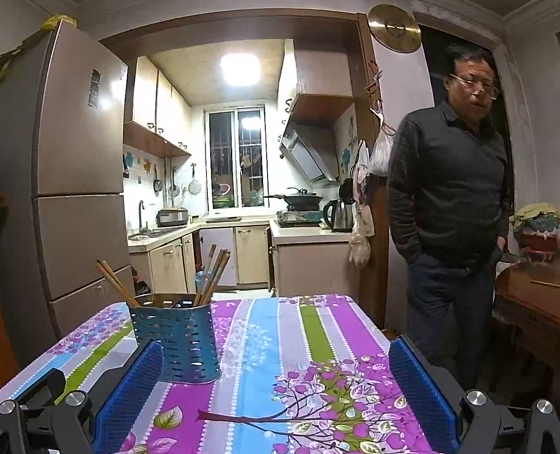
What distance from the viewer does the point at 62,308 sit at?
73.1cm

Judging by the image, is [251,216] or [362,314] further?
[251,216]

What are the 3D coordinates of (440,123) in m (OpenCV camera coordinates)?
(0.467, -0.314, 0.695)

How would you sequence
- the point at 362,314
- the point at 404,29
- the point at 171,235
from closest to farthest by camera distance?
the point at 362,314, the point at 404,29, the point at 171,235

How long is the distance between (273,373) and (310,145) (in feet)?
6.686

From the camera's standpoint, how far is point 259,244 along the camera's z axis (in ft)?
10.074

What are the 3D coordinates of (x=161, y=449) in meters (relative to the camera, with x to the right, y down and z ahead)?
(-0.149, 0.273, 0.249)

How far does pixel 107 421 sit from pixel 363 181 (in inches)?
59.69

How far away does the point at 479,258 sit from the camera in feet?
2.465

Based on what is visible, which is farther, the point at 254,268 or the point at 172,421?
the point at 254,268

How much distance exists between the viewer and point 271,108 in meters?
3.517

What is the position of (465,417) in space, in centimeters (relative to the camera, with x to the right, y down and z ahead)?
(5.7, 5.5, 5.6)

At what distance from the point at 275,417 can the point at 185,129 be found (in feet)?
10.911

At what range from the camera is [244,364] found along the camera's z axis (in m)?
0.468

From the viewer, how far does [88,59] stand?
2.694ft

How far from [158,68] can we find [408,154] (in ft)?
7.900

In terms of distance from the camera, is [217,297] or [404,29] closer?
[404,29]

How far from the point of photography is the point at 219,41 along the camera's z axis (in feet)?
4.950

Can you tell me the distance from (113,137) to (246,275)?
2296mm

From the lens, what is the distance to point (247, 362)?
475mm

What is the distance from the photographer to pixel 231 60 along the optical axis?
7.491ft

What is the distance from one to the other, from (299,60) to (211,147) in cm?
222.1

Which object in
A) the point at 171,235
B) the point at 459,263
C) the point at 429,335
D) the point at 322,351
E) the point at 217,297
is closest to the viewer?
the point at 322,351
